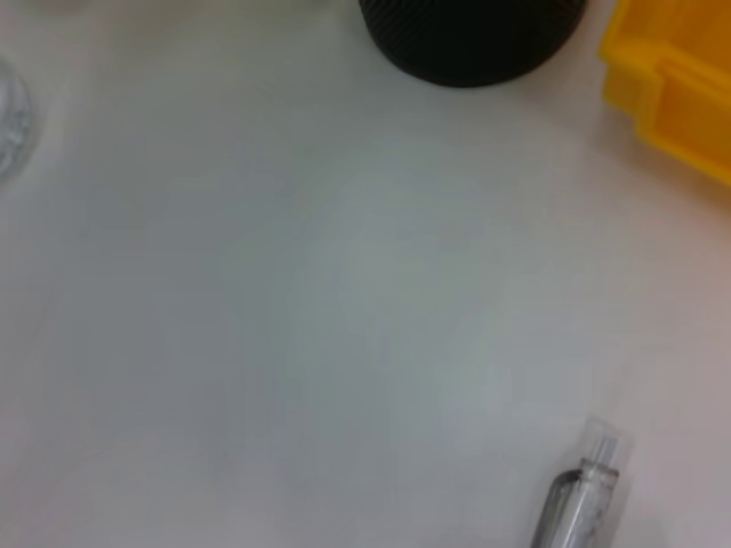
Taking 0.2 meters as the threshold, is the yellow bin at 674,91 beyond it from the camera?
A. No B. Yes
A
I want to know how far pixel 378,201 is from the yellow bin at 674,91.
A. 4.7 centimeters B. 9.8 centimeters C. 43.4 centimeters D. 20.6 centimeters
B
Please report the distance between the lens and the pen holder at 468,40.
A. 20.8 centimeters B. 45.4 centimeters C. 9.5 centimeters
A
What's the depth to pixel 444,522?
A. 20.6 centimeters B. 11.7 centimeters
A
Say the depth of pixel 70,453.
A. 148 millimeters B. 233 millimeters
B
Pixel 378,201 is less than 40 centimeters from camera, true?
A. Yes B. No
A
